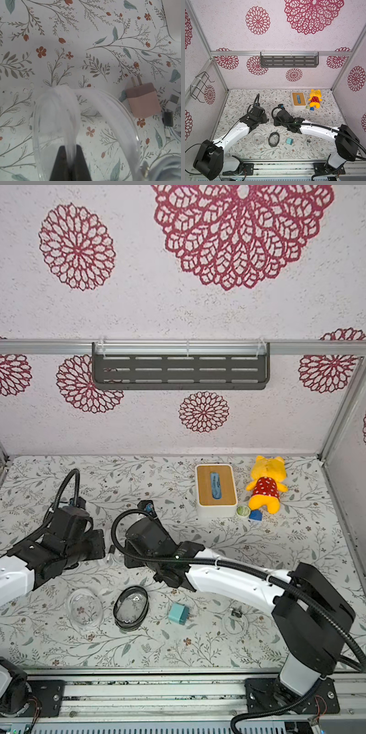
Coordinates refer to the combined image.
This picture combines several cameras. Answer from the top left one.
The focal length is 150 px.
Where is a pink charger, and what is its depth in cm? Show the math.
Location: (143, 101)
Endpoints: (127, 100), (156, 92)
Size in pixels = sqrt((156 - 127)^2 + (100 - 92)^2) = 30 px
Physical size: about 5.0 cm
Depth = focal length * physical size / size in pixels = 150 * 5.0 / 30 = 25.0 cm
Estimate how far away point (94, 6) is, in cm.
27.1
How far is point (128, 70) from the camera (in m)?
0.259
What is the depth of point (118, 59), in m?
0.259
